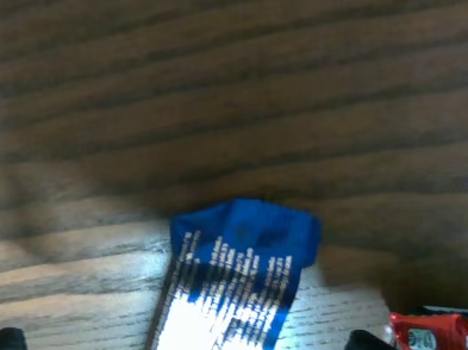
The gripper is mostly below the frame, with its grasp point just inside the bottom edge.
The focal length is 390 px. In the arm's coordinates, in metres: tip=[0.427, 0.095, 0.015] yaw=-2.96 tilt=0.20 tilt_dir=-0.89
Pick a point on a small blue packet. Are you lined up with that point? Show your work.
Small blue packet: at (243, 242)
Going straight down, the gripper lands at: (181, 330)
Gap right in the picture ≈ 0.016 m
Gap up in the picture ≈ 0.024 m
Picture right, in the arm's axes = (cos(yaw), sin(yaw)) = (cos(-2.96), sin(-2.96)) = (-0.984, -0.181)
Picture up, in the arm's axes = (-sin(yaw), cos(yaw)) = (0.181, -0.984)
Move = gap right × picture right + gap up × picture up = 0.016 × (-0.984, -0.181) + 0.024 × (0.181, -0.984) = (-0.011, -0.027) m
New position = tip + move = (0.427, 0.095) + (-0.011, -0.027) = (0.416, 0.068) m
Length of the move = √((-0.011)² + (-0.027)²) = 0.029 m
Lined up (within 0.02 m)? 0.029 ≥ 0.02, so no
